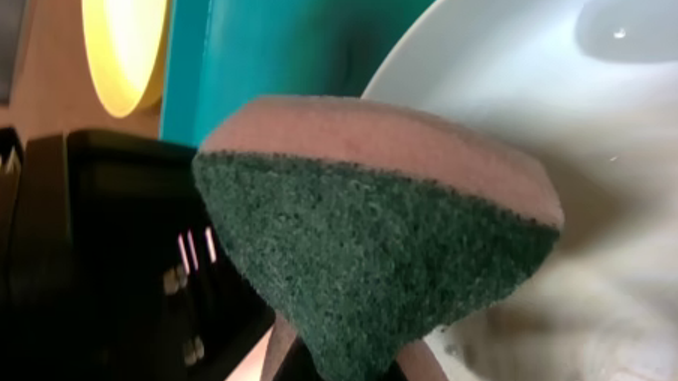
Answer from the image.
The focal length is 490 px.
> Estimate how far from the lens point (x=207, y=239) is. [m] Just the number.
0.121
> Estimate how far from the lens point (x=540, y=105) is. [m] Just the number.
0.115
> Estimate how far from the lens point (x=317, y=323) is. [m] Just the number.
0.077
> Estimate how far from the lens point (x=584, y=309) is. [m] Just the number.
0.110
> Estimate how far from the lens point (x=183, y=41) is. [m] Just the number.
0.260
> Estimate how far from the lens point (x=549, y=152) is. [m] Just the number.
0.114
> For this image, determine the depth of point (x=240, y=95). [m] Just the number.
0.226
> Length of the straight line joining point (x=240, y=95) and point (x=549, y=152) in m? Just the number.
0.151
